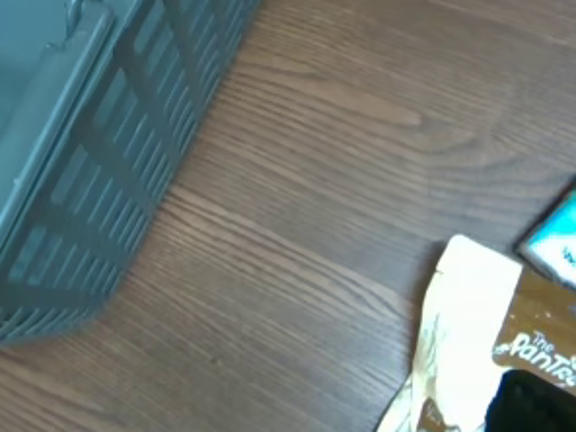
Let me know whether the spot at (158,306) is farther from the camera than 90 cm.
No.
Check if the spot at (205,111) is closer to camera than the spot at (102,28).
No.
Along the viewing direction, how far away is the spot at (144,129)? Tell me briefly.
Close to 30.7 cm.
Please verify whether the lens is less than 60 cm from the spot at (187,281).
Yes.
